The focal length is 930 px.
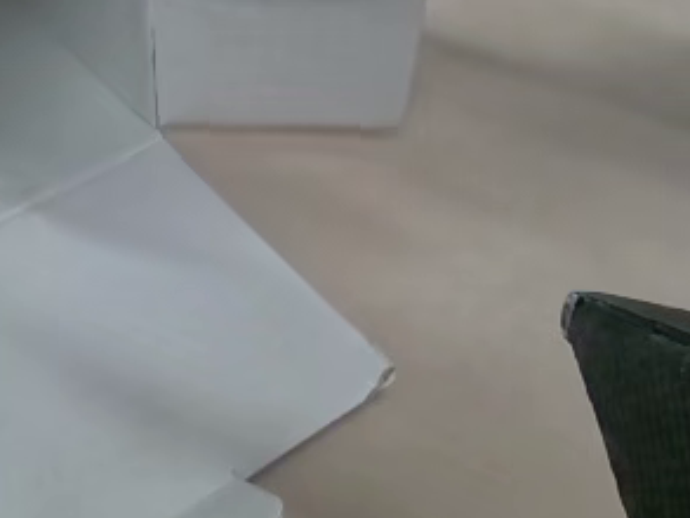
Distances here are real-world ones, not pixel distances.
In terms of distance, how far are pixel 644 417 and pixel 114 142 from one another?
0.164 meters

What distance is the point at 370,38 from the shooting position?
0.216 m

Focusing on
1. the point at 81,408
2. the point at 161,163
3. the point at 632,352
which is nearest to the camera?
the point at 632,352

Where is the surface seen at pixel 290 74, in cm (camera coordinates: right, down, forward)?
(-1.3, -4.4, 22.0)

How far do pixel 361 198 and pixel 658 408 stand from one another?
5.44 inches

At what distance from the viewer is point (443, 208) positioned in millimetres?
222

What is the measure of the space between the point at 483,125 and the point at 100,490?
13.6 cm

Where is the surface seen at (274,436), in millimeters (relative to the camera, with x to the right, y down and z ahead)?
(-14, 33, 174)

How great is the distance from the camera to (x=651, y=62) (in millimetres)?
269

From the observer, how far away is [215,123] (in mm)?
228

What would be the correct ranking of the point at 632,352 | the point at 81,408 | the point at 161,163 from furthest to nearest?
the point at 161,163 → the point at 81,408 → the point at 632,352

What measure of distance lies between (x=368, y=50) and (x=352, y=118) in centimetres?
2.0

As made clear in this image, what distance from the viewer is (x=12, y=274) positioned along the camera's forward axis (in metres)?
0.193

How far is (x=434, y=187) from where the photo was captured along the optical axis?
22.7 cm

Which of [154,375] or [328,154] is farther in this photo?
[328,154]

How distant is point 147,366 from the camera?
181 mm

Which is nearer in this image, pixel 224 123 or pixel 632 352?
pixel 632 352

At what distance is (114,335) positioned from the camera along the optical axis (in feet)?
0.608

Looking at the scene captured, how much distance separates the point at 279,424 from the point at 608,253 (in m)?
0.088

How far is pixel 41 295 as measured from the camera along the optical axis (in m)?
0.190

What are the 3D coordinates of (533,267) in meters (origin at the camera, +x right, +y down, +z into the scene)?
(0.041, 0.002, 0.212)

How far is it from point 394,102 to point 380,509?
10.4cm

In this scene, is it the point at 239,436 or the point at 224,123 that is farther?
the point at 224,123
